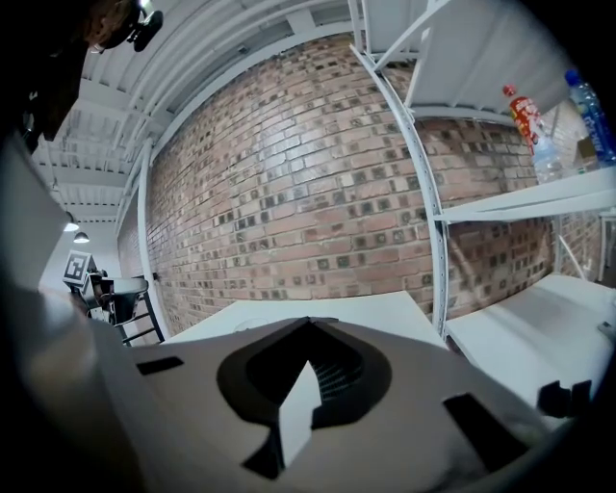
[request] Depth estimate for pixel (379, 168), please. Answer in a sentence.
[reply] The distance between the lens and pixel (379, 168) is 47.5 centimetres.
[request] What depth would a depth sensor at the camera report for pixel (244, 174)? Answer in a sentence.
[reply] From where the picture was taken, pixel (244, 174) is about 66.5 centimetres away.
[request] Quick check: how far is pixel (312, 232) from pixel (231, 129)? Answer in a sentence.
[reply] The distance from pixel (312, 232) to pixel (231, 129) is 81.9 centimetres.
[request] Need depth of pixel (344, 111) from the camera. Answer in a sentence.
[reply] Seen from the camera, pixel (344, 111) lies at a depth of 48.9 centimetres.
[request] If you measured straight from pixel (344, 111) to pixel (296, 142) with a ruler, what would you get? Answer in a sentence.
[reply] The 3D distance between pixel (344, 111) and pixel (296, 142) comes to 25.5 centimetres.
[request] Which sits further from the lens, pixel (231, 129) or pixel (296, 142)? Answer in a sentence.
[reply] Of the two, pixel (296, 142) and pixel (231, 129), the farther is pixel (231, 129).
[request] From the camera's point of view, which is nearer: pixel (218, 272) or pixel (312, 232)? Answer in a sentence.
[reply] Weighing pixel (218, 272) against pixel (312, 232) for camera distance, the nearer is pixel (312, 232).
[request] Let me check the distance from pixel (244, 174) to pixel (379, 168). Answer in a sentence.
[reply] As the crow flies, pixel (244, 174) to pixel (379, 168) is 62.4 centimetres.
